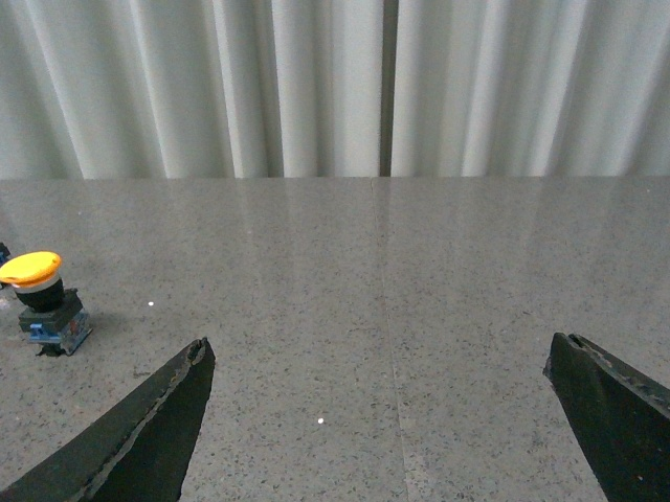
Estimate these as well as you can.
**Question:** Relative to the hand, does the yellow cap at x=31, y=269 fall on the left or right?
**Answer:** left

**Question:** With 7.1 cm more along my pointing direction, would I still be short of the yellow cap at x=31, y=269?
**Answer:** yes

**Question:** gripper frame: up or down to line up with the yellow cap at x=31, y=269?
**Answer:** down

